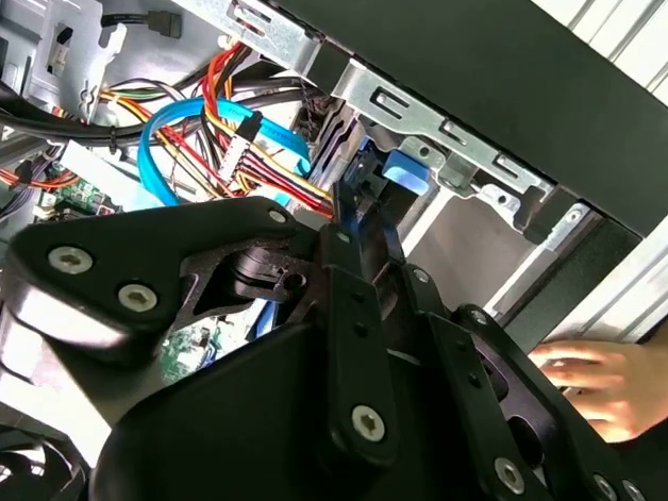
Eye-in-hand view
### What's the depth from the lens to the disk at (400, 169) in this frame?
0.143 m

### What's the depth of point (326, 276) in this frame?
0.098 m

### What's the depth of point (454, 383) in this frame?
0.082 m

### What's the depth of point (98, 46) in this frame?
0.211 m

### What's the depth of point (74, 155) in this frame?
0.102 m

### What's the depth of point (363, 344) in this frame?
0.081 m

